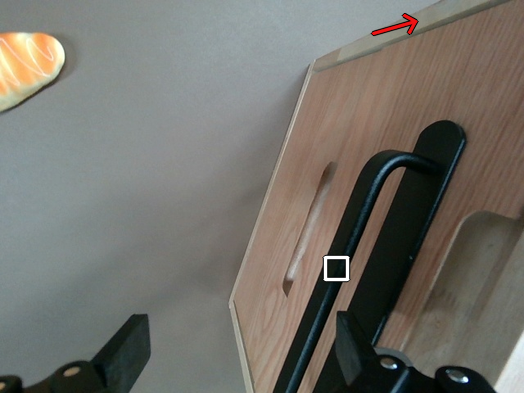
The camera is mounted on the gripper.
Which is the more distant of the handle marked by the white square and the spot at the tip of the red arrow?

spot at the tip of the red arrow

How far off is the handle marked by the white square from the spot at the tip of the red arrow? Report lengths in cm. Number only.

16.7

